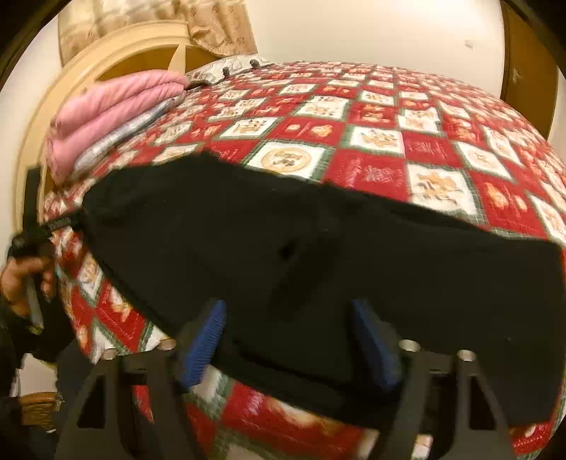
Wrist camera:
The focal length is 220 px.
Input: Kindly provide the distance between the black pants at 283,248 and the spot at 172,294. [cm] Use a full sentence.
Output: distance from the black pants at 283,248 to the spot at 172,294 is roughly 9 cm
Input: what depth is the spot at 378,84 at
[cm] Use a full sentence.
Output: In this image, the depth of the spot at 378,84 is roughly 47 cm.
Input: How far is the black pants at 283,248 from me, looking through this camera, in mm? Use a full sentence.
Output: The black pants at 283,248 appears at a camera distance of 142 mm.
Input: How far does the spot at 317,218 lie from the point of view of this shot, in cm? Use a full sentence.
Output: The camera sees the spot at 317,218 at a depth of 15 cm.
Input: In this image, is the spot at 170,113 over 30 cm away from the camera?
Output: yes
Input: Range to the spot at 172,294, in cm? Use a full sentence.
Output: The camera is separated from the spot at 172,294 by 14 cm.
